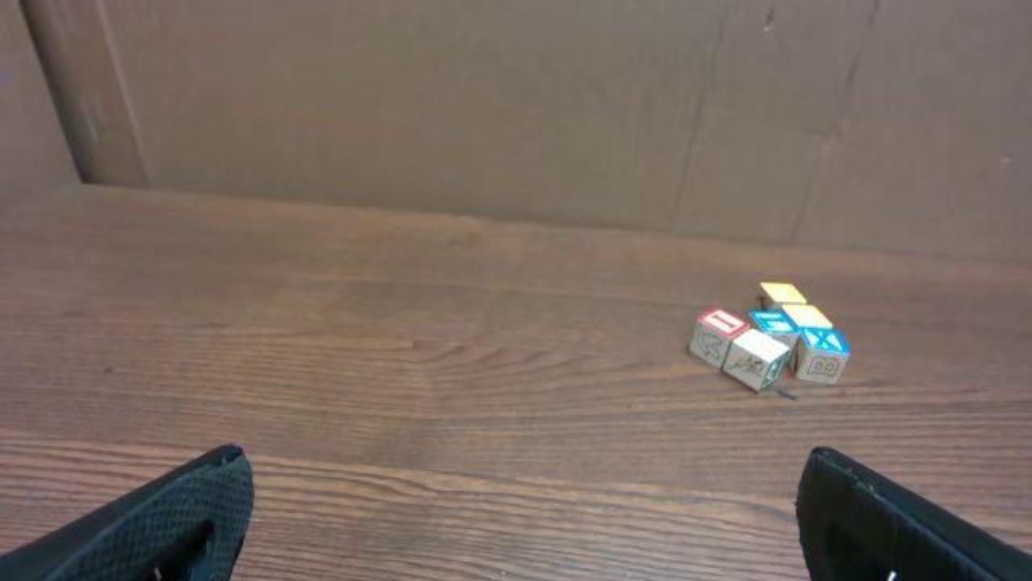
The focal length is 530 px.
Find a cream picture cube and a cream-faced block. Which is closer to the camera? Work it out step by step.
Cream picture cube: pixel (758, 355), depth ≈ 37.1 cm
Cream-faced block: pixel (779, 292), depth ≈ 44.6 cm
Depths: 37.1 < 44.6
Answer: cream picture cube
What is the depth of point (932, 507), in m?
0.069
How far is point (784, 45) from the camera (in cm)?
51.4
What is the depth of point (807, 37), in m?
0.509
